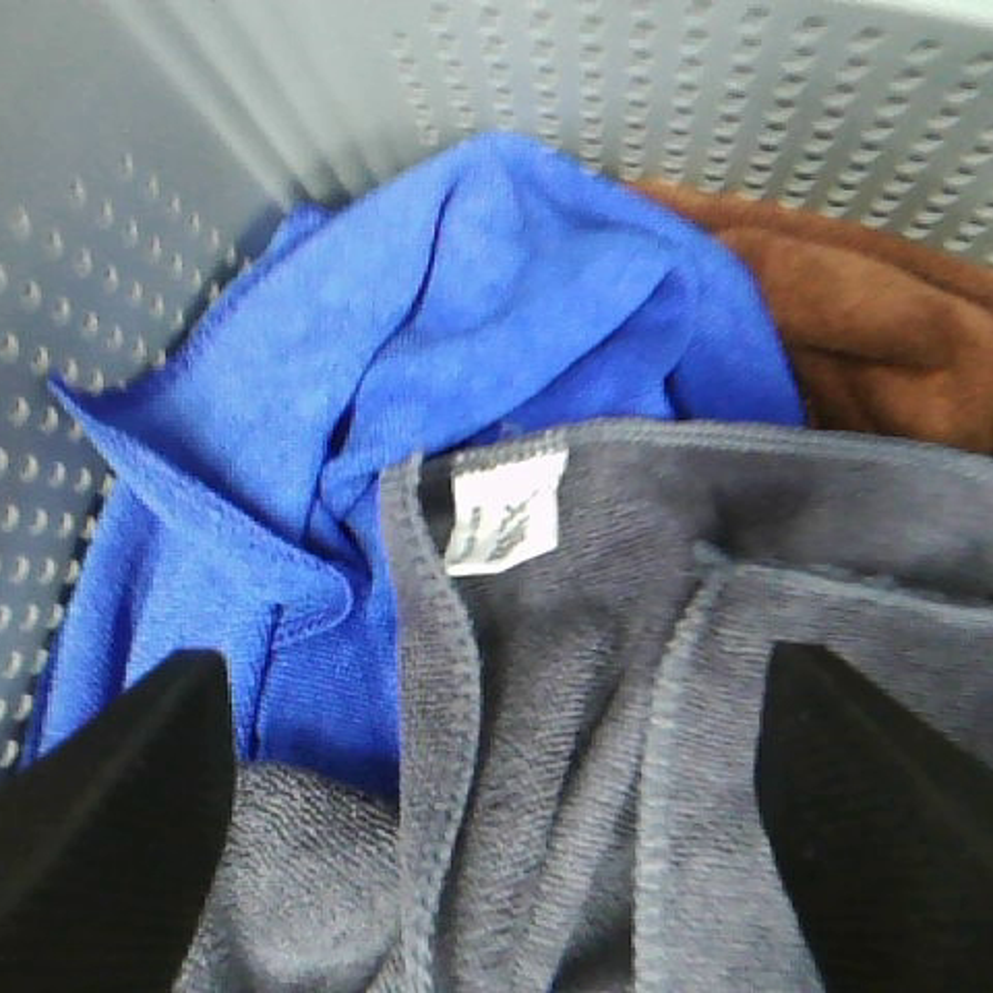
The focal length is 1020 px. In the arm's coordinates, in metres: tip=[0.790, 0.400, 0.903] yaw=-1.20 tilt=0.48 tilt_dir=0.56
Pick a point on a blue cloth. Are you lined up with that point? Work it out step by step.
Blue cloth: at (499, 294)
Where the gripper would land: (523, 657)
Offset right in the picture ~ -0.006 m
Offset up in the picture ~ 0.078 m
Picture right, in the arm's axes = (cos(yaw), sin(yaw)) = (cos(-1.20), sin(-1.20)) = (0.362, -0.932)
Picture up, in the arm's axes = (-sin(yaw), cos(yaw)) = (0.932, 0.362)
Move = offset right * picture right + offset up * picture up = -0.006 * (0.362, -0.932) + 0.078 * (0.932, 0.362) = (0.071, 0.034) m
New position = tip + move = (0.790, 0.400) + (0.071, 0.034) = (0.861, 0.434) m
Distance to move = sqrt(0.071**2 + 0.034**2) = 0.079 m
Lined up (within 0.02 m)? 0.079 >= 0.02, so no
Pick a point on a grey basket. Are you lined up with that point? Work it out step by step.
Grey basket: at (89, 160)
Where the gripper would land: (523, 657)
Offset right in the picture ~ -0.078 m
Offset up in the picture ~ 0.090 m
Picture right, in the arm's axes = (cos(yaw), sin(yaw)) = (cos(-1.20), sin(-1.20)) = (0.362, -0.932)
Picture up, in the arm's axes = (-sin(yaw), cos(yaw)) = (0.932, 0.362)
Move = offset right * picture right + offset up * picture up = -0.078 * (0.362, -0.932) + 0.090 * (0.932, 0.362) = (0.056, 0.105) m
New position = tip + move = (0.790, 0.400) + (0.056, 0.105) = (0.846, 0.505) m
Distance to move = sqrt(0.056**2 + 0.105**2) = 0.119 m
Lined up (within 0.02 m)? 0.119 >= 0.02, so no
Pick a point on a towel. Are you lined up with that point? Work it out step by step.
Towel: at (917, 342)
Where the gripper would land: (523, 657)
Offset right in the picture ~ 0.091 m
Offset up in the picture ~ 0.072 m
Picture right, in the arm's axes = (cos(yaw), sin(yaw)) = (cos(-1.20), sin(-1.20)) = (0.362, -0.932)
Picture up, in the arm's axes = (-sin(yaw), cos(yaw)) = (0.932, 0.362)
Move = offset right * picture right + offset up * picture up = 0.091 * (0.362, -0.932) + 0.072 * (0.932, 0.362) = (0.100, -0.059) m
New position = tip + move = (0.790, 0.400) + (0.100, -0.059) = (0.890, 0.341) m
Distance to move = sqrt(0.100**2 + (-0.059)**2) = 0.116 m
Lined up (within 0.02 m)? 0.116 >= 0.02, so no
